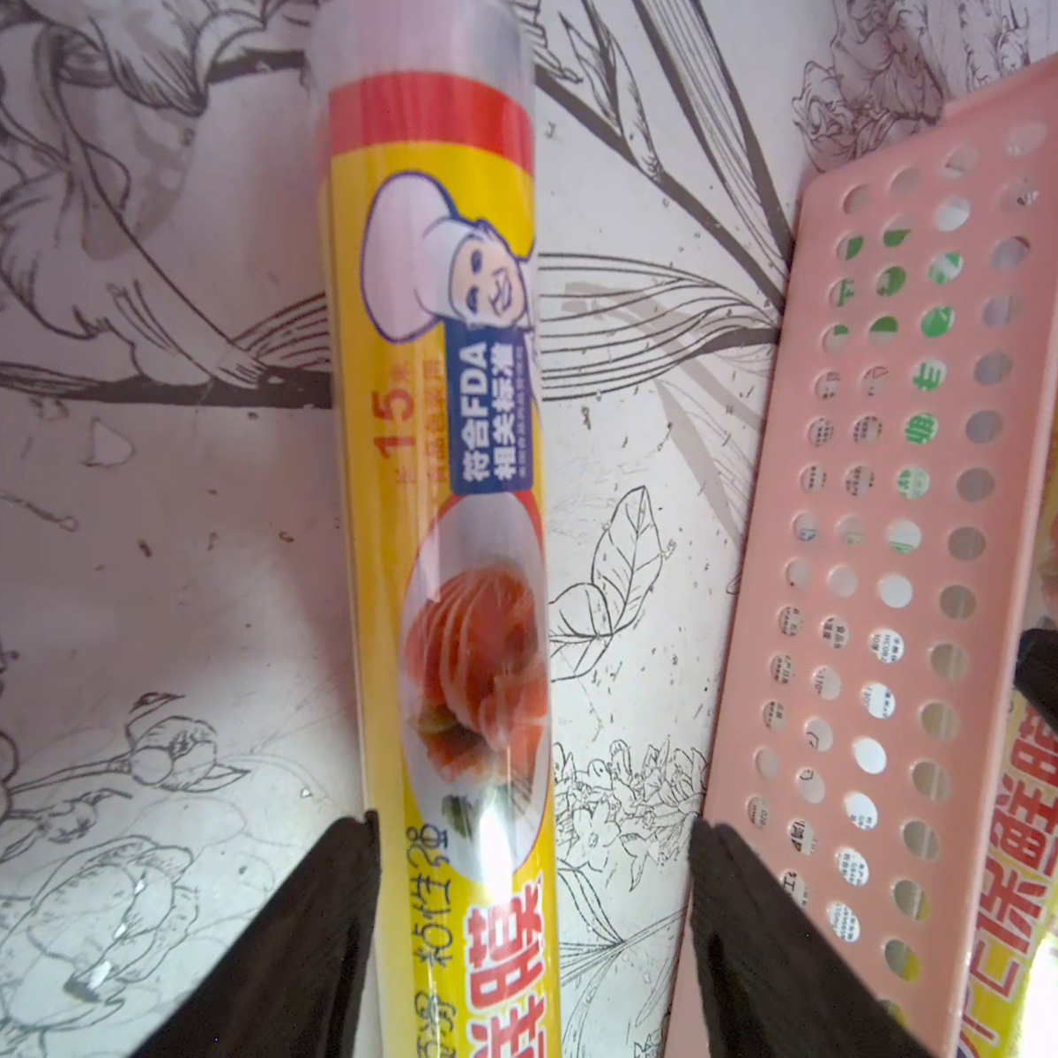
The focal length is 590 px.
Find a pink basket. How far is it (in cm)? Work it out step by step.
Location: (920, 354)
Edges: (759, 474), (1031, 537)
Size in the image = √((1031 − 759)² + (537 − 474)²) = 279 px
Physical size ≈ 7.8 cm
Distance from the camera = focal length × physical size ÷ size in the image = 590 × 7.8 ÷ 279 = 16.5 cm
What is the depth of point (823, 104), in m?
0.220
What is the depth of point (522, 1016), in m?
0.111
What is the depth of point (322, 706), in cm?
12.7
